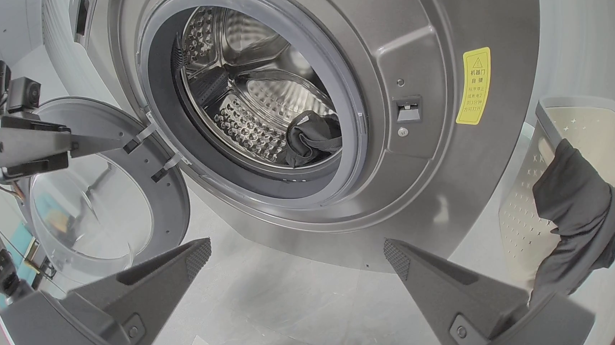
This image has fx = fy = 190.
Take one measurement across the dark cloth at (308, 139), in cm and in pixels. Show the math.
True size: about 8.8 cm
Edge pixels: (301, 113), (315, 161)
Apparent size = sqrt((315 - 301)^2 + (161 - 113)^2) = 50 px
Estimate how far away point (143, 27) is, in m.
0.152
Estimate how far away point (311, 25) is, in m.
0.112
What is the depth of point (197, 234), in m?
0.738
